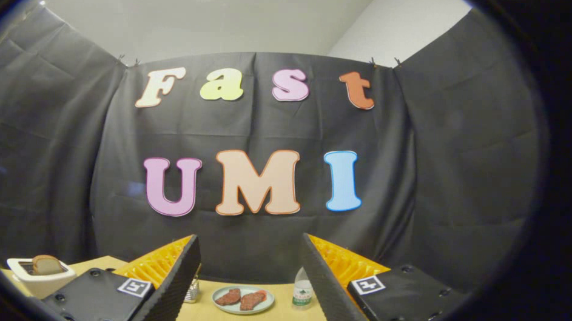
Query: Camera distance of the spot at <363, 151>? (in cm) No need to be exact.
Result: Roughly 95 cm
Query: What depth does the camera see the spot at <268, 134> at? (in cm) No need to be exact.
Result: Roughly 88 cm
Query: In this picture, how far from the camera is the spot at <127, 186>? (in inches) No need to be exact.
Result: Roughly 28 in
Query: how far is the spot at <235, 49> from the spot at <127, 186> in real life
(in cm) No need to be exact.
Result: Roughly 229 cm
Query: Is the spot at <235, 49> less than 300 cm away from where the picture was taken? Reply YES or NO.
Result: YES
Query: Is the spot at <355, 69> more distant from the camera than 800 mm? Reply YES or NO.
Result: YES
